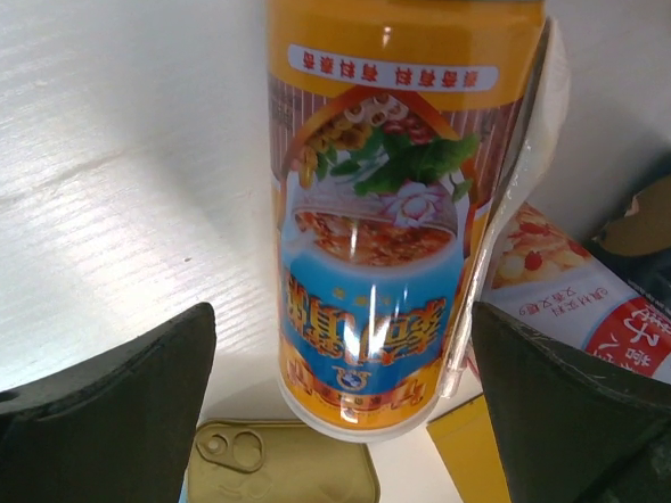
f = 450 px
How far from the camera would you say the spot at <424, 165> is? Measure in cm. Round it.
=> about 10 cm
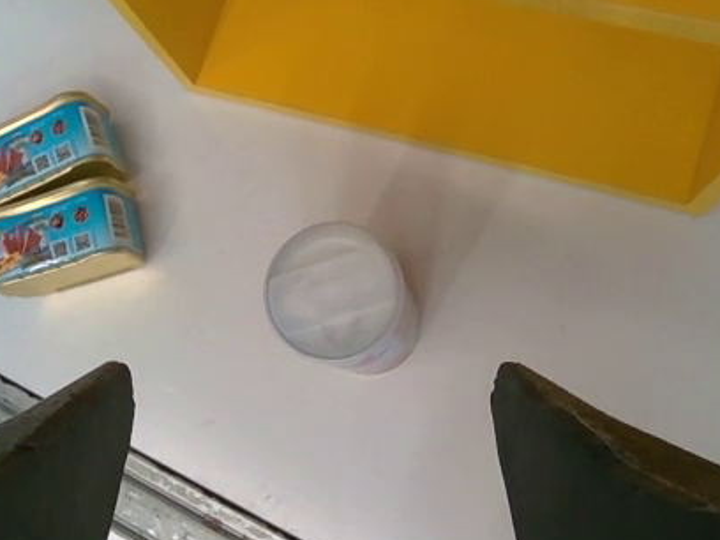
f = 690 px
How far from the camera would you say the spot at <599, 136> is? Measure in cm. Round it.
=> about 43 cm
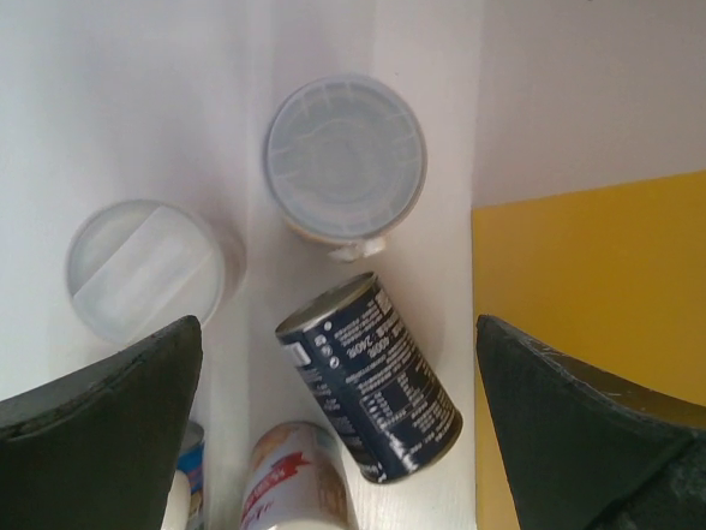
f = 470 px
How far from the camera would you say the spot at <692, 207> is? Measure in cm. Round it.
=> about 15 cm
